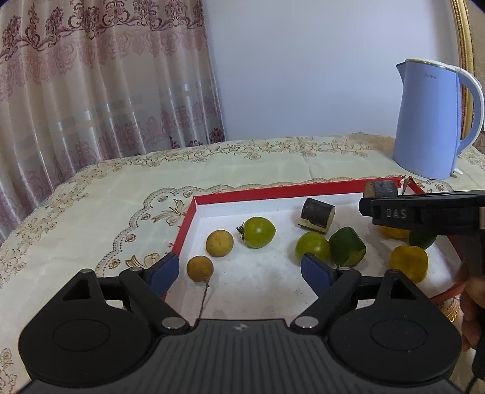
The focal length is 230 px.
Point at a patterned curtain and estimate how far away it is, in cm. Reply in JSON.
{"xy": [91, 91], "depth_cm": 67.2}
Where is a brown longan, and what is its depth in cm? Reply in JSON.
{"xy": [200, 268], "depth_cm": 21.0}
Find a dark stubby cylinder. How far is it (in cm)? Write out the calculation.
Location: (317, 216)
Endpoints: (301, 210), (332, 221)
Size in pixels = sqrt((332 - 301)^2 + (221 - 210)^2) = 33 px
True size: about 3.7 cm
Depth = focal length * true size / size in pixels = 230 * 3.7 / 33 = 25.8 cm
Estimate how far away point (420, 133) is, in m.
0.318
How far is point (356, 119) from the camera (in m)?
1.005
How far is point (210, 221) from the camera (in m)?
0.304
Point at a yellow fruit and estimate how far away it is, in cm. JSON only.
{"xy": [409, 263], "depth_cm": 17.1}
